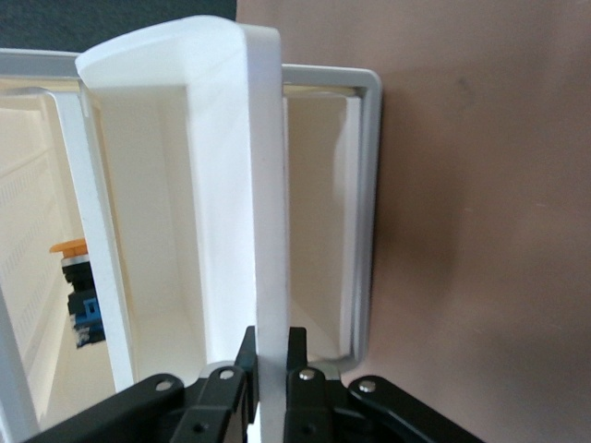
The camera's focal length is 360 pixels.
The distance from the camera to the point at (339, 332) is 36cm.
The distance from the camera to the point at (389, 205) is 30cm.
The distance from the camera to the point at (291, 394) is 11cm.
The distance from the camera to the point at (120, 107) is 27cm.
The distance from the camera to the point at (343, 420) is 11cm.
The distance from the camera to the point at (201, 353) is 32cm.
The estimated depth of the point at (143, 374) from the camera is 29cm.
